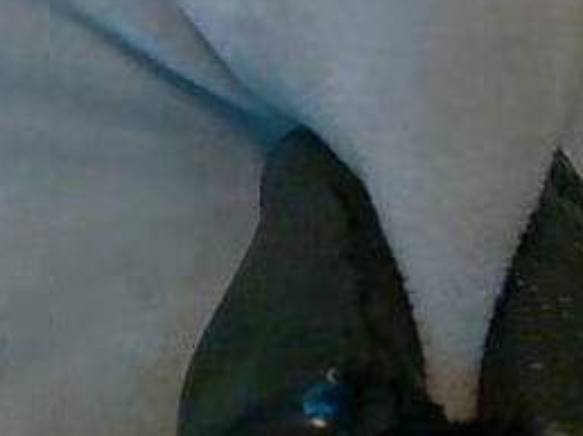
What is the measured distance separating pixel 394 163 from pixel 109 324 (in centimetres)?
4.1

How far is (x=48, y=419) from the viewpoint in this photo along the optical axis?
3.70 inches

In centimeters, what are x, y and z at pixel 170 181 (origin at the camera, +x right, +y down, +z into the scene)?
(-1.4, -0.4, 10.5)

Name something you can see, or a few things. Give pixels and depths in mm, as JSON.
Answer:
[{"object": "pillow", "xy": [136, 7], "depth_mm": 103}]

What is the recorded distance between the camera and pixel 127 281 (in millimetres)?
101

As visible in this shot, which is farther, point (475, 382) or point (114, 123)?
point (114, 123)

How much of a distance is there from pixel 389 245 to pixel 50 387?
0.043 m

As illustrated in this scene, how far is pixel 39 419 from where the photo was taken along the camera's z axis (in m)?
0.094

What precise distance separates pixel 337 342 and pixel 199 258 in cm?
4.1

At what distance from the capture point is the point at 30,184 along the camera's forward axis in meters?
0.107

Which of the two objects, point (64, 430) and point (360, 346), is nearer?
point (360, 346)

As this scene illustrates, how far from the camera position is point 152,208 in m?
0.104

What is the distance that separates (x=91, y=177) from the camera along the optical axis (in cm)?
10.6

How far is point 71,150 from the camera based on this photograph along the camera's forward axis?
10.7 cm

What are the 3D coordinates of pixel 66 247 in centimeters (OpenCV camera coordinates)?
(-2.4, 0.3, 10.3)

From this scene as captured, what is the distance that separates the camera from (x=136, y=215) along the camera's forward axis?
0.104 meters
